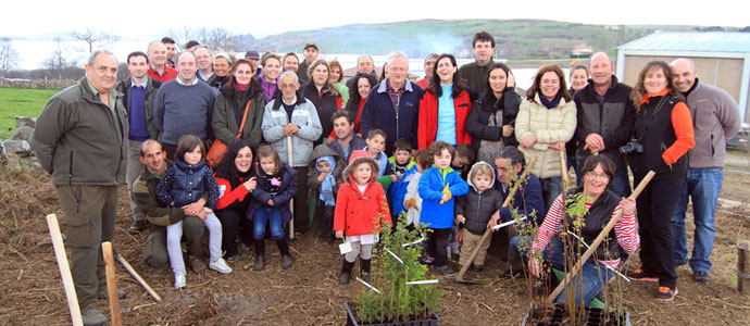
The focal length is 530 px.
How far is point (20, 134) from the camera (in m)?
9.273
